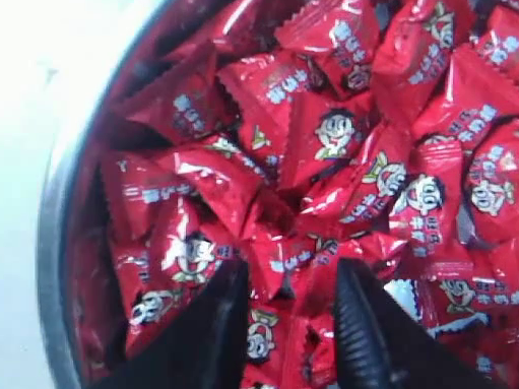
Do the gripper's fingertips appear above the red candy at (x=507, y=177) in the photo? Nope
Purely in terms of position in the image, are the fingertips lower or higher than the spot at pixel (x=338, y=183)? Lower
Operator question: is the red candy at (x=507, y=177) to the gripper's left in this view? Nope
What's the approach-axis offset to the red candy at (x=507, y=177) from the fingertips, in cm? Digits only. 4.2
